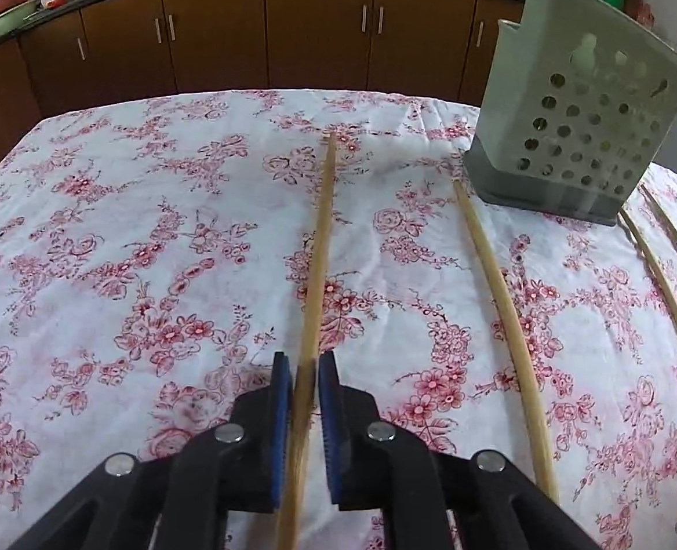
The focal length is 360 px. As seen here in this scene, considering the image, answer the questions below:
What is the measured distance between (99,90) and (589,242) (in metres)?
1.66

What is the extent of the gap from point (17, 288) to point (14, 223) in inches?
2.69

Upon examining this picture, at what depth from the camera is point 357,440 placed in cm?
7.8

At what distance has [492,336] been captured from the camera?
5.64 inches

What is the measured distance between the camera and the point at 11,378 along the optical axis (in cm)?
10.4

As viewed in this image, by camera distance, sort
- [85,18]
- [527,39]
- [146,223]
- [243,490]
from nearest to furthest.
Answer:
[243,490] → [527,39] → [146,223] → [85,18]

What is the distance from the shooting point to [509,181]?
193 mm

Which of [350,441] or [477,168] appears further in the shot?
[477,168]

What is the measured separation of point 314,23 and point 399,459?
1.32m

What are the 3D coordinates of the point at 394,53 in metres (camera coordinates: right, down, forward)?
(0.222, -0.803, 1.108)

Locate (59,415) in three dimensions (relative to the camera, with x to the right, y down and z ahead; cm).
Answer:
(-10.9, 5.6, 10.0)

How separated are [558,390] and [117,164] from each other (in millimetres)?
290

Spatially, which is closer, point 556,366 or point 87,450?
point 87,450

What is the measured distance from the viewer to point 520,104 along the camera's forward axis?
15.4 cm

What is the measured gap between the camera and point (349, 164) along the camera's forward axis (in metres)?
0.21

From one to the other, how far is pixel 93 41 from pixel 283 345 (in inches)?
61.07

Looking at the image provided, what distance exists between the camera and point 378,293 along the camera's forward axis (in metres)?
0.15

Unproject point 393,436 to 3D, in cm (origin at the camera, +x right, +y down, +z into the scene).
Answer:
(1.4, 3.8, 7.8)

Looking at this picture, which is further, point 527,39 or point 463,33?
point 463,33

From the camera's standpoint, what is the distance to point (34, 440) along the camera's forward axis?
0.09m

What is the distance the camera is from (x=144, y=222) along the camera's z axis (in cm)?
17.0

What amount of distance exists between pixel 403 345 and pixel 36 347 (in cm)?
16.4

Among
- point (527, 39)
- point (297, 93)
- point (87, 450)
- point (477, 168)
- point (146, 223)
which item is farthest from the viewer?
point (297, 93)
